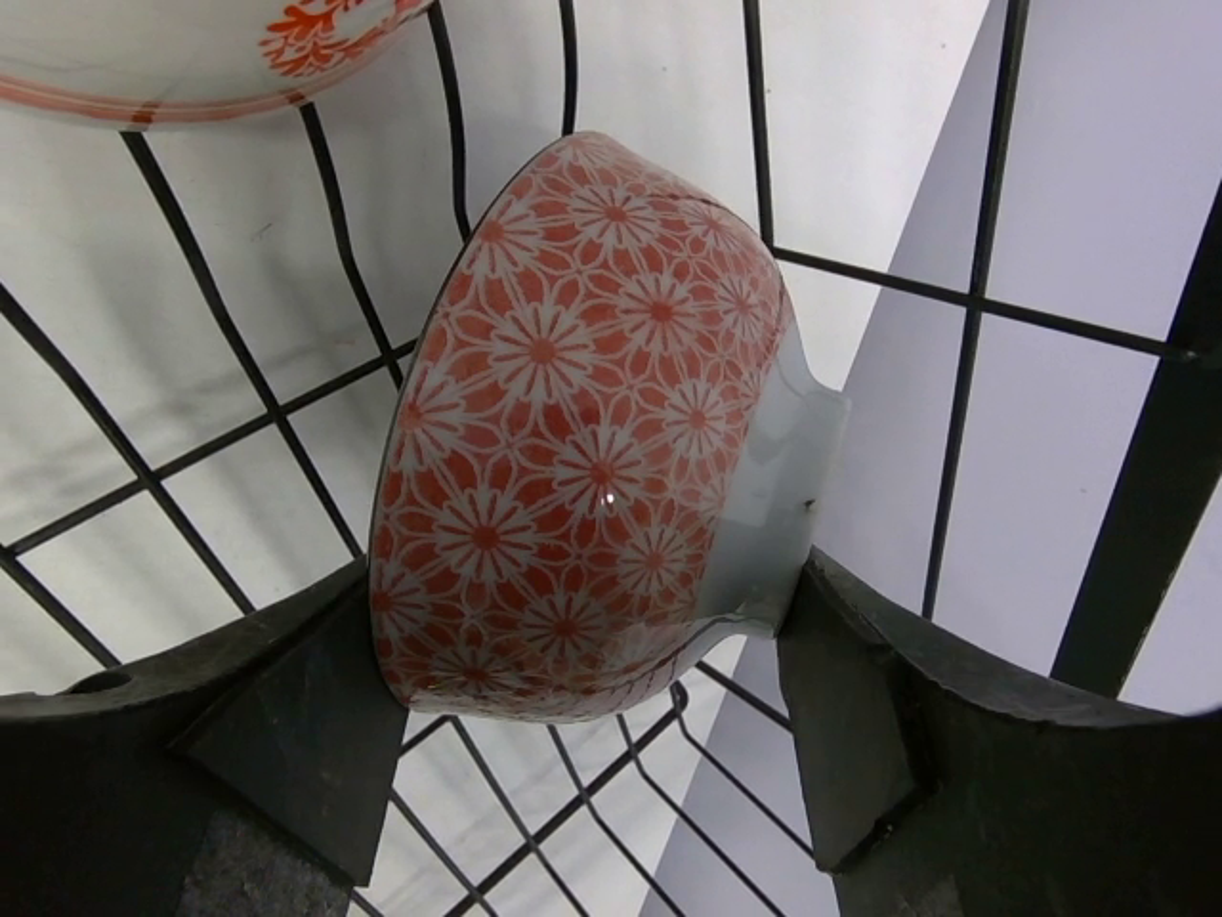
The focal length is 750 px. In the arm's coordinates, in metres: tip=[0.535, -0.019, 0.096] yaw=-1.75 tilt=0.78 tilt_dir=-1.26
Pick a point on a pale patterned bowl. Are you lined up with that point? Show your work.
Pale patterned bowl: pixel (111, 62)
Going straight down, the gripper lands at: (426, 418)
Gap right in the picture: about -0.055 m
Gap up in the picture: about 0.088 m
Picture right, in the arm's axes = (cos(yaw), sin(yaw)) = (cos(-1.75), sin(-1.75)) = (-0.178, -0.984)
Picture up, in the arm's axes = (-sin(yaw), cos(yaw)) = (0.984, -0.178)
Move = gap right * picture right + gap up * picture up = -0.055 * (-0.178, -0.984) + 0.088 * (0.984, -0.178) = (0.096, 0.038) m
Target = tip + move = (0.535, -0.019) + (0.096, 0.038) = (0.631, 0.019) m
Distance to move = sqrt(0.096^2 + 0.038^2) = 0.103 m
Lined up (within 0.02 m)? 0.103 >= 0.02, so no
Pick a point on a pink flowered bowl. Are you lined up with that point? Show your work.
Pink flowered bowl: pixel (617, 430)
Going straight down, the gripper lands at: (426, 418)
Gap right in the picture: about -0.018 m, ignoring height (the point only appears right of the landing spot because of the viewpoint)
Gap up in the picture: about 0.045 m
Picture right, in the arm's axes = (cos(yaw), sin(yaw)) = (cos(-1.75), sin(-1.75)) = (-0.178, -0.984)
Picture up, in the arm's axes = (-sin(yaw), cos(yaw)) = (0.984, -0.178)
Move = gap right * picture right + gap up * picture up = -0.018 * (-0.178, -0.984) + 0.045 * (0.984, -0.178) = (0.047, 0.010) m
Target = tip + move = (0.535, -0.019) + (0.047, 0.010) = (0.582, -0.009) m
Distance to move = sqrt(0.047^2 + 0.010^2) = 0.048 m
Lined up (within 0.02 m)? 0.048 >= 0.02, so no
